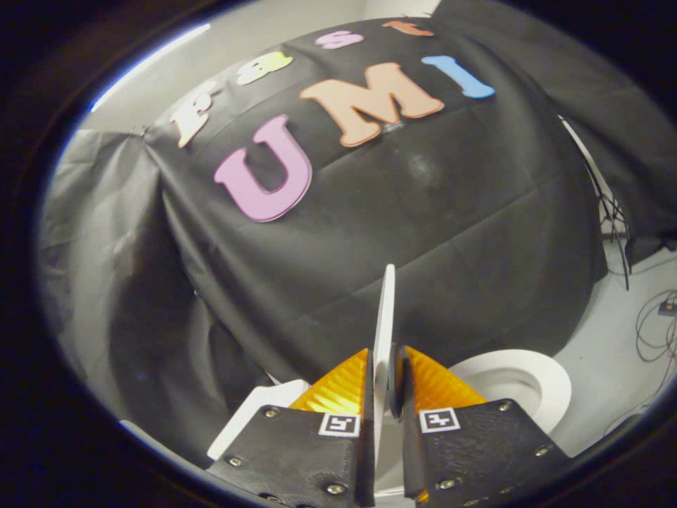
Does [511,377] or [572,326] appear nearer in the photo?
[511,377]

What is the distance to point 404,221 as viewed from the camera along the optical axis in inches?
24.45

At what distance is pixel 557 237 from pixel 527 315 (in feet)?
1.10

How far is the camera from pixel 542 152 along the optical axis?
49.6 centimetres

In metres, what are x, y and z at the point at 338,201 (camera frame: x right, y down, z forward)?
(-0.003, -0.173, 0.653)

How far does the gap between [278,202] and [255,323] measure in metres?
0.44

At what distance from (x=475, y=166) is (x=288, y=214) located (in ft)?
1.96

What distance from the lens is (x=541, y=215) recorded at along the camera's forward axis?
20.80 inches

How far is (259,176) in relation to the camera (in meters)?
0.69

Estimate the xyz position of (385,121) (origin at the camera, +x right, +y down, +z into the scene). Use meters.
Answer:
(0.116, -0.452, 0.571)

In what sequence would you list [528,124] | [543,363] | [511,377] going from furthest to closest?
[528,124]
[511,377]
[543,363]

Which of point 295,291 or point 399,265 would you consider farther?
point 295,291

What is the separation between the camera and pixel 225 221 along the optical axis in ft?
2.48

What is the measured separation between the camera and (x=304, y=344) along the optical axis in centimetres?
72.7

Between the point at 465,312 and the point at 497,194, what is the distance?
434mm

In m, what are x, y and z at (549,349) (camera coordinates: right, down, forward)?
(0.811, 0.441, 0.550)

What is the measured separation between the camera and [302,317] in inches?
28.42

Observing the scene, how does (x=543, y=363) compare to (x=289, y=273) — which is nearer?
(x=543, y=363)

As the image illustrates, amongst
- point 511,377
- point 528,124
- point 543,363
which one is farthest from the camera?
point 528,124

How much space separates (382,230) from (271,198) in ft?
1.20

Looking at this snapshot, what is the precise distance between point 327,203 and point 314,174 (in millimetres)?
109

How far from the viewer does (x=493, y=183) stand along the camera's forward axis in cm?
55.3

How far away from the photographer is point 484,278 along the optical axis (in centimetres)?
58.7
